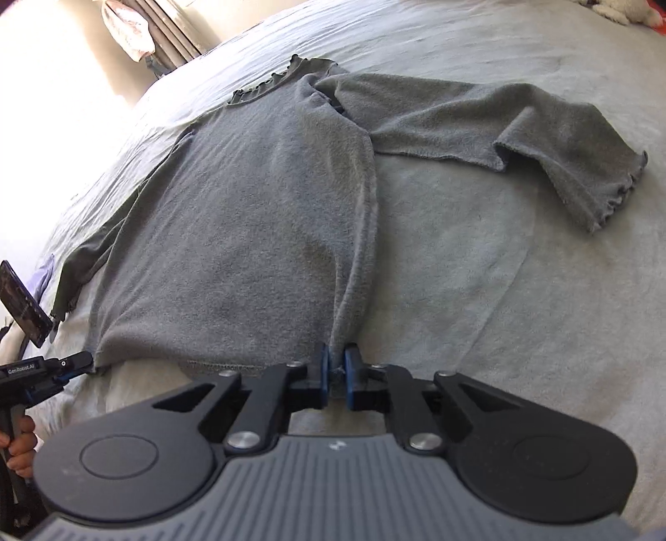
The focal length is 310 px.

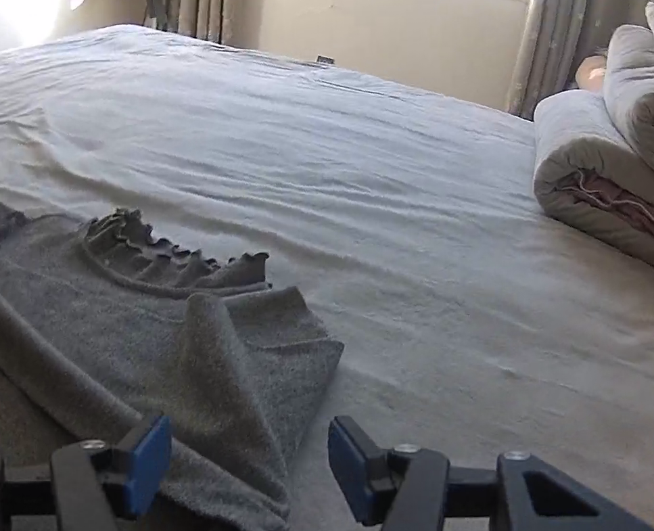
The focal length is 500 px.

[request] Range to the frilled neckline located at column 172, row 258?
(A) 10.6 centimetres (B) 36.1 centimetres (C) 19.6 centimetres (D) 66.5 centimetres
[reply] B
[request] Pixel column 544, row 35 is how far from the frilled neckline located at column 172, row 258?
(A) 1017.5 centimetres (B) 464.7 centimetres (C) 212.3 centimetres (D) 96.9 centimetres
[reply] C
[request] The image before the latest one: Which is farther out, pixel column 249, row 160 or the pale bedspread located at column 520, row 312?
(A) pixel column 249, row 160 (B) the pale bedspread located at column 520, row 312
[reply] A
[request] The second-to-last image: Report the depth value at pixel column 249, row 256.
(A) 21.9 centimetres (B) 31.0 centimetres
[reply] A
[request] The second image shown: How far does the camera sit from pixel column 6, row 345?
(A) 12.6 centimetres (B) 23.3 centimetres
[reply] B
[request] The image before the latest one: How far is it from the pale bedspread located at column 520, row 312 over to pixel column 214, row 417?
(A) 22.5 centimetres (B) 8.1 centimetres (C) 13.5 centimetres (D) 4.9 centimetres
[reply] C
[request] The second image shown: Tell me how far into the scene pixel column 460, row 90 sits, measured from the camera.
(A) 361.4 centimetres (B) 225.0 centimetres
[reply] B
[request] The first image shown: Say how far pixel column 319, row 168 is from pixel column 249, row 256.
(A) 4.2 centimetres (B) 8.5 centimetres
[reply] B
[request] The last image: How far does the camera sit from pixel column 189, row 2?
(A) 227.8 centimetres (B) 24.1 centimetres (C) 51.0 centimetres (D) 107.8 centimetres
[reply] A
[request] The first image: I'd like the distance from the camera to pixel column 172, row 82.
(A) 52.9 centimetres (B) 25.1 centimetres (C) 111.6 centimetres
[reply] C
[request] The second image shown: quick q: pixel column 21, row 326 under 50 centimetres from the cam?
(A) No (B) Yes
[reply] B
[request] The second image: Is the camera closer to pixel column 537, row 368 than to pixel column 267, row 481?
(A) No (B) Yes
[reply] A
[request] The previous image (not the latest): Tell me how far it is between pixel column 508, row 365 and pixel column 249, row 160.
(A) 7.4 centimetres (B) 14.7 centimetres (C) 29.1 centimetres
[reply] C
